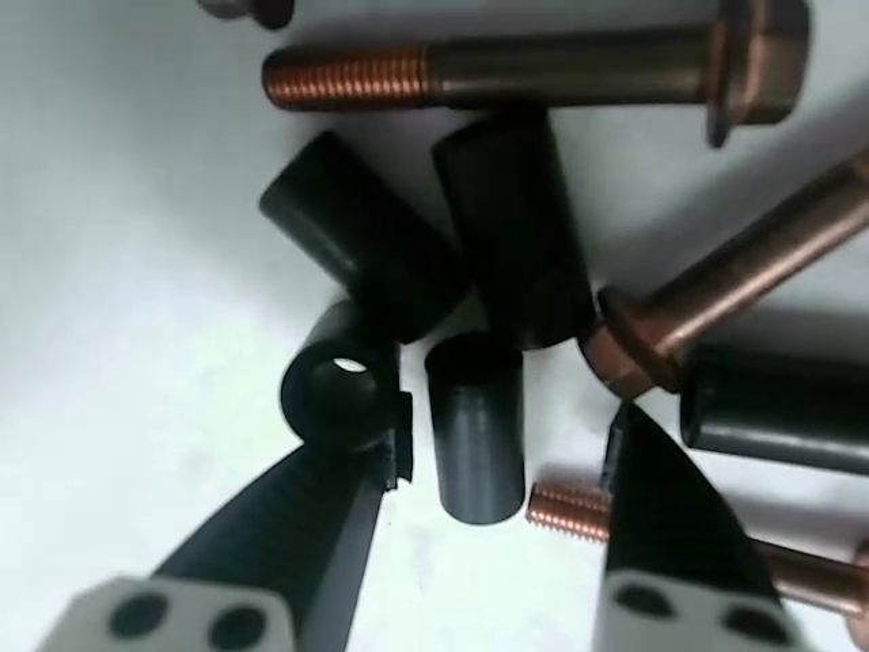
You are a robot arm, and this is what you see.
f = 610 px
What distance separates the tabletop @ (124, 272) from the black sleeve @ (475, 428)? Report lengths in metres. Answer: Roughly 0.079 m.
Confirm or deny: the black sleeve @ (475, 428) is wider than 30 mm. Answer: no
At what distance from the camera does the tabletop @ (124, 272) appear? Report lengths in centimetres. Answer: 12.6 cm, roughly.
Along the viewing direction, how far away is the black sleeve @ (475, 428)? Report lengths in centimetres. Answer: About 10.7 cm from the camera.
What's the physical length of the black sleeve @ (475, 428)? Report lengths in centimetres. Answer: Roughly 3.8 cm at its longest.
